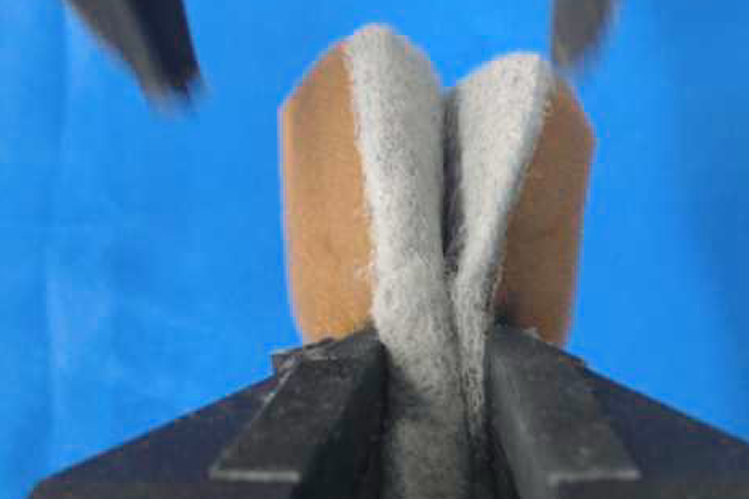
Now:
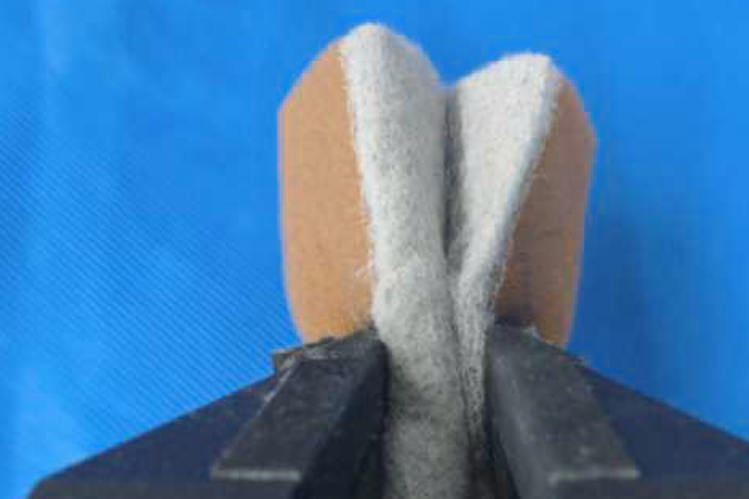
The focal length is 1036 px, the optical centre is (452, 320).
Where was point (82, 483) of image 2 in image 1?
on the gripper
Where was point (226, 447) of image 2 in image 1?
on the gripper
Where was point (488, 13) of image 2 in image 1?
hidden
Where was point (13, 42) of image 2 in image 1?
[25, 337]
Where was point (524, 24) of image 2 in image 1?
hidden
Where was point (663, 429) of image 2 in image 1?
on the gripper
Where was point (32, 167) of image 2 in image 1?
[38, 434]
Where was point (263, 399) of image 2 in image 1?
on the gripper
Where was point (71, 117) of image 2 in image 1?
[68, 395]
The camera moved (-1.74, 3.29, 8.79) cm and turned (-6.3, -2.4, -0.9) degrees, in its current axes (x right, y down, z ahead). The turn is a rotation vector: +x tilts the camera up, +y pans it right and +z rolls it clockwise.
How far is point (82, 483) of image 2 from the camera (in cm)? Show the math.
Same point in image 1: it moves with the camera, so can't triangulate
Estimated depth ~ 8.4 cm
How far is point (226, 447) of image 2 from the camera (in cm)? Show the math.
Same point in image 1: it moves with the camera, so can't triangulate
Estimated depth ~ 9.4 cm
